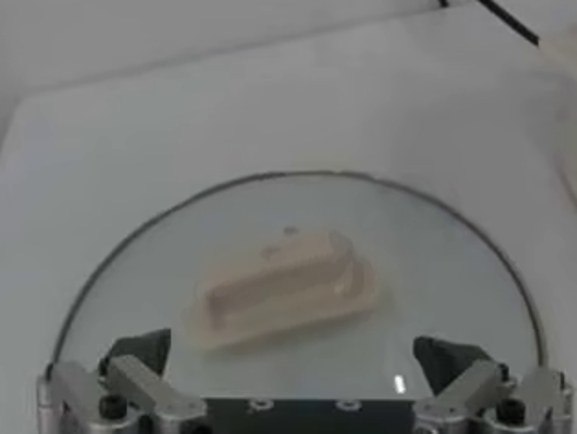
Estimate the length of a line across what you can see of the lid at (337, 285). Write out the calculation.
Physical span: about 27.0 cm
Edge pixels: (87, 285), (520, 285)
Apparent span = 520 - 87 = 433 px
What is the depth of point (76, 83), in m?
0.609
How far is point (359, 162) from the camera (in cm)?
45.5
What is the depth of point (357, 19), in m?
0.617
